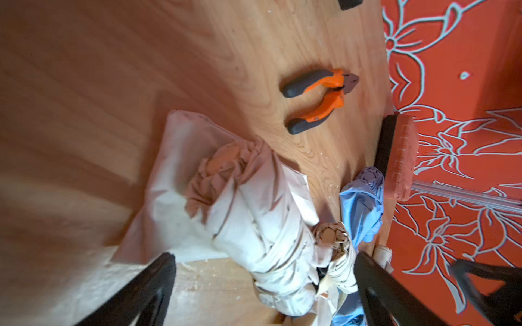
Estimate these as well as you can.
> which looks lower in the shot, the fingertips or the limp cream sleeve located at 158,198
the fingertips
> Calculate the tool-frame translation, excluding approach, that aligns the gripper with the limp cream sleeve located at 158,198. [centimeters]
left by 5.7 centimetres, up by 2.5 centimetres
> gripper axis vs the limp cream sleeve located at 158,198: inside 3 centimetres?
no
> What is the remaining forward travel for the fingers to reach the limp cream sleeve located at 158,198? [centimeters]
1.7 centimetres
